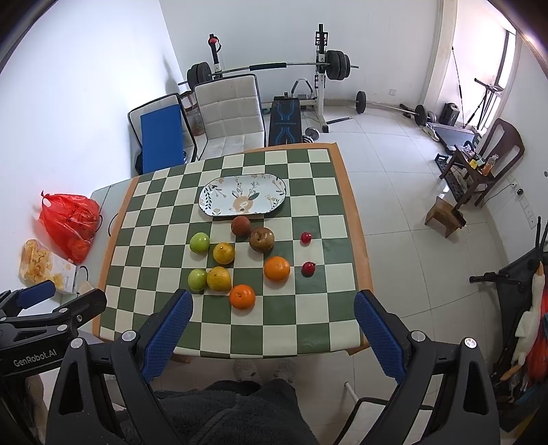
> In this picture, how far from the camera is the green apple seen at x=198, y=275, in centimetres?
The green apple seen at x=198, y=275 sits about 51.0 centimetres away.
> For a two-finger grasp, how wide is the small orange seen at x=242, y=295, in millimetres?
Around 64 millimetres, I'd say.
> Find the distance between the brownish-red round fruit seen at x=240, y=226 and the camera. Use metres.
0.564 metres, roughly.
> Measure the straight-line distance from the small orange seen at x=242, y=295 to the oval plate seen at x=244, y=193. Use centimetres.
Approximately 33.3 centimetres.
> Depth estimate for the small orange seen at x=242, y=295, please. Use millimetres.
Roughly 477 millimetres from the viewpoint.
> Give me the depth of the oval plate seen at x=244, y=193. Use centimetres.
Close to 66.6 centimetres.
